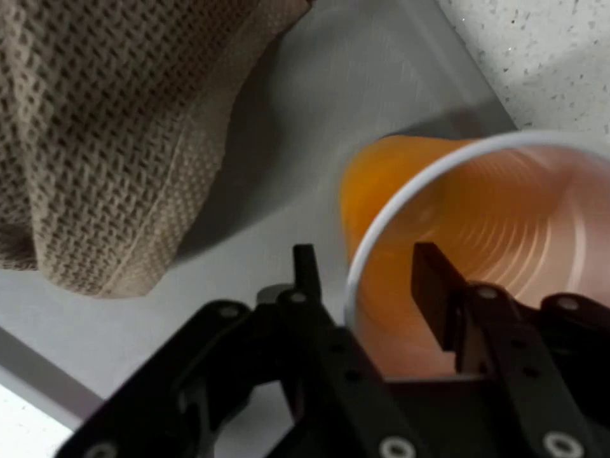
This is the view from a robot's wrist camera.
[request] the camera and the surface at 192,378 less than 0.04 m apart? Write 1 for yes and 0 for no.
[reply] 0
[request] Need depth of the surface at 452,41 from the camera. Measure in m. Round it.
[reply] Looks like 0.21 m.
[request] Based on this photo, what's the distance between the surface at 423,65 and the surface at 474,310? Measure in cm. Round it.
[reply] Best guess: 14 cm.
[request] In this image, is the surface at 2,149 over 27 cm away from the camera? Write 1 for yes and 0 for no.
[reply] 0
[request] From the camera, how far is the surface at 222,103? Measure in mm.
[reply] 175 mm.
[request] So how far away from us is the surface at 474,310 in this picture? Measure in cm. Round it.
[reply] About 11 cm from the camera.
